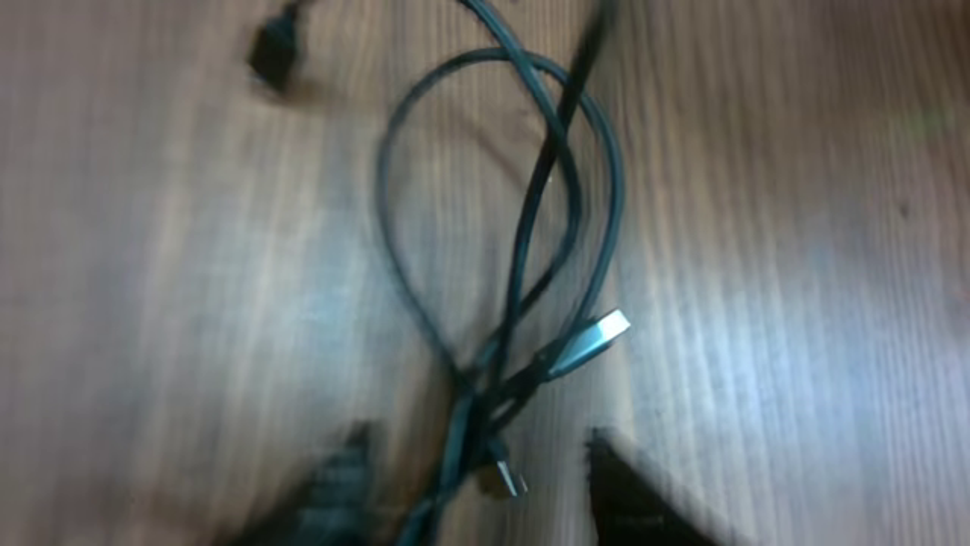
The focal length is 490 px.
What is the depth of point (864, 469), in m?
0.197
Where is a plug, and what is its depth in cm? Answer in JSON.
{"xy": [275, 53], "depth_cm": 16.8}
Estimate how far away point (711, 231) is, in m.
0.204
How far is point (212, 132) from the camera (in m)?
0.185
